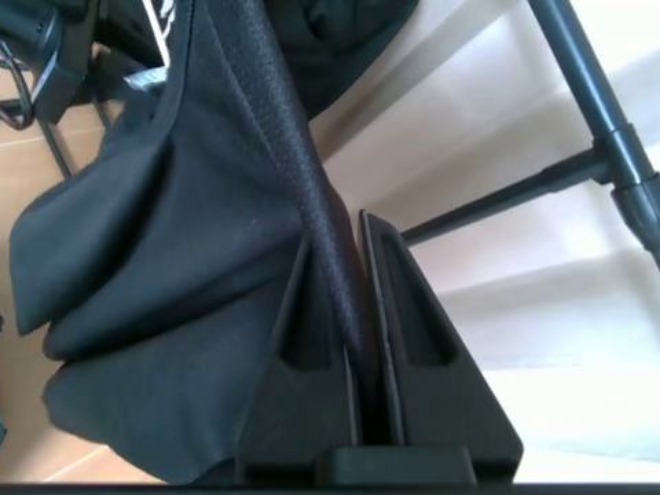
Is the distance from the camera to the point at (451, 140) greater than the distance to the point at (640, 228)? yes
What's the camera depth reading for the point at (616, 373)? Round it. 56cm
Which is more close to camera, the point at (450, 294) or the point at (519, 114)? the point at (519, 114)
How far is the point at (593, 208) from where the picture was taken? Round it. 51cm
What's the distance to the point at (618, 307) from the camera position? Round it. 53cm
